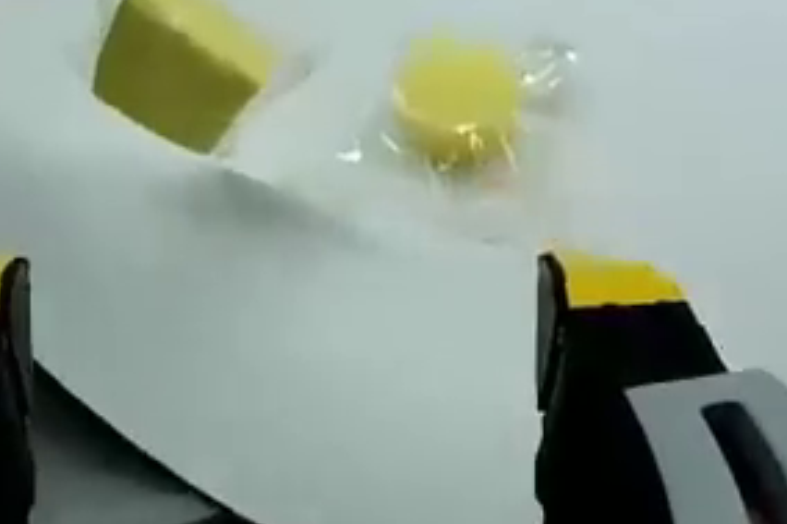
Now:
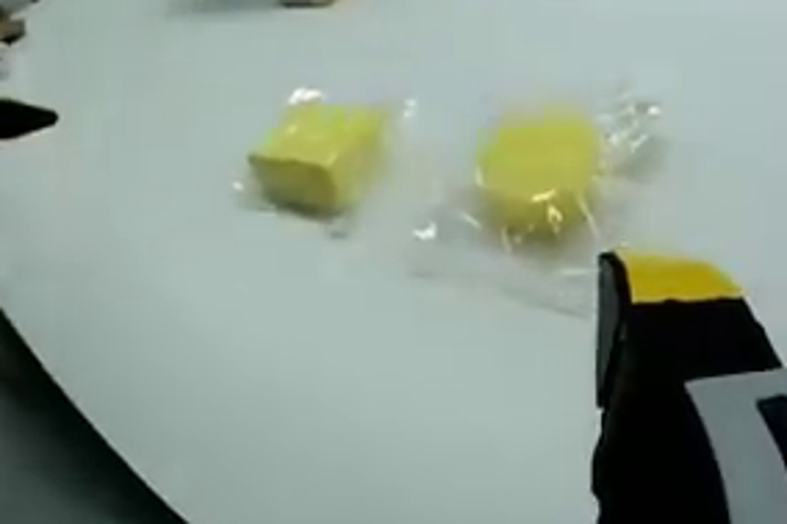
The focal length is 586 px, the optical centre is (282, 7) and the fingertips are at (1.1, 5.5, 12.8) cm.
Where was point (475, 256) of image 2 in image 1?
[399, 182]
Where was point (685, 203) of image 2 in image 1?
[602, 147]
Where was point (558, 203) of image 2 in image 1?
[479, 134]
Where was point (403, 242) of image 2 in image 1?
[326, 163]
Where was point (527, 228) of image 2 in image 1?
[450, 157]
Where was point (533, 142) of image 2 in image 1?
[455, 77]
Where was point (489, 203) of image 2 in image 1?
[412, 132]
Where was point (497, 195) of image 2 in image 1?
[421, 124]
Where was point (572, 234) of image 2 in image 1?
[492, 165]
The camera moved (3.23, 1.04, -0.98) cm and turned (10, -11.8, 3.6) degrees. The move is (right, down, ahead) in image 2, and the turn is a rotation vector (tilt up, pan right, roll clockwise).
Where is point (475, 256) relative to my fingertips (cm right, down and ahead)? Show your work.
Same point in image 1: (399, 182)
Lens distortion: too large to triangulate
Estimated depth ≈ 30.4 cm
Right of the camera ≈ 11.2 cm
Down from the camera ≈ 14.4 cm
Offset = (right, down, depth) − fingertips = (11.2, 14.4, 30.4) − (1.1, 5.5, 12.8) = (10.1, 8.9, 17.6) cm
Would the fingertips close on that exact spot? no
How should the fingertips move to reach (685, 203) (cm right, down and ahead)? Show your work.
Same point in image 1: (602, 147)
Lens distortion: too large to triangulate
Estimated depth ≈ 25.8 cm
Right of the camera ≈ 22.7 cm
Down from the camera ≈ 11.0 cm
Offset = (right, down, depth) − fingertips = (22.7, 11.0, 25.8) − (1.1, 5.5, 12.8) = (21.6, 5.5, 13.0) cm
Would the fingertips close on that exact spot? no
